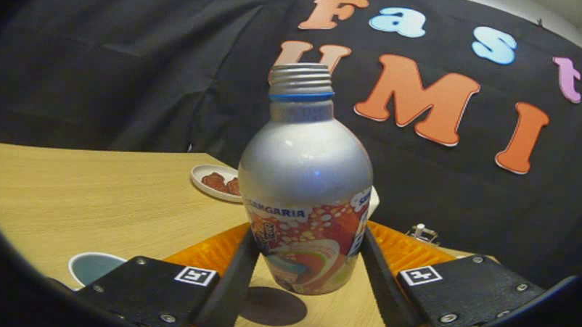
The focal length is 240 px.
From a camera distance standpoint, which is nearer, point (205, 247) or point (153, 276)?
point (153, 276)

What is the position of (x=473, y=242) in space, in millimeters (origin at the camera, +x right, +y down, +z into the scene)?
(666, 363, 644)

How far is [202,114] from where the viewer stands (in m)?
0.955

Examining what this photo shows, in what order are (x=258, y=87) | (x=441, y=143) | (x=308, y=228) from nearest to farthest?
(x=308, y=228) → (x=441, y=143) → (x=258, y=87)

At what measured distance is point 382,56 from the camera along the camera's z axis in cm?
75.7

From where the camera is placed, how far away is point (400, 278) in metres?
0.078

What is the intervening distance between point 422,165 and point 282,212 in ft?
2.556

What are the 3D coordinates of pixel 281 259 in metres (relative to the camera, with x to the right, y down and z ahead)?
(-0.006, 0.060, 0.118)

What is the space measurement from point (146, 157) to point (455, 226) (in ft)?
3.354

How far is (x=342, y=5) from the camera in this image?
0.802 metres

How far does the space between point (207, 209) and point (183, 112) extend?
0.610m

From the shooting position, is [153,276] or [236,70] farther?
[236,70]

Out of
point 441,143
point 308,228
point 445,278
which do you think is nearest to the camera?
point 445,278

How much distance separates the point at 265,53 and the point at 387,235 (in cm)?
102.5

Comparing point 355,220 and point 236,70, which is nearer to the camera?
point 355,220

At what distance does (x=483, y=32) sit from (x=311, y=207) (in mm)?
1050

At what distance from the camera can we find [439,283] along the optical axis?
2.58 inches

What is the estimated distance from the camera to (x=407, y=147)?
752 millimetres

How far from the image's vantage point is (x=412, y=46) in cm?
69.8

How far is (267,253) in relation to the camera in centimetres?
12.3

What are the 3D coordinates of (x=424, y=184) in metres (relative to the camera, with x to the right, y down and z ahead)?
(0.461, 0.094, 0.730)

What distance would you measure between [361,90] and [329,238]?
2.688 feet

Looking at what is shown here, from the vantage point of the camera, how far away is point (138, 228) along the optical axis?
289 millimetres
